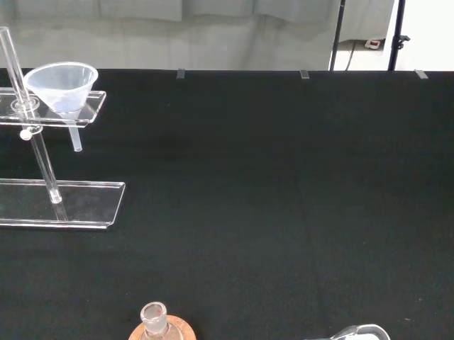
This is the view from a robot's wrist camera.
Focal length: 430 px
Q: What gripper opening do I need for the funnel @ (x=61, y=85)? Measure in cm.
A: 7.9cm
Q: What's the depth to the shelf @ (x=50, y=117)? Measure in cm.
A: 55.6cm
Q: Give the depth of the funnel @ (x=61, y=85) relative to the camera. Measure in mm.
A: 577mm
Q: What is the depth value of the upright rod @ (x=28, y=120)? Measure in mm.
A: 552mm
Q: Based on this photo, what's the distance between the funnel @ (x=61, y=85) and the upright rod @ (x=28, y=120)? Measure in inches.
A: 2.5in
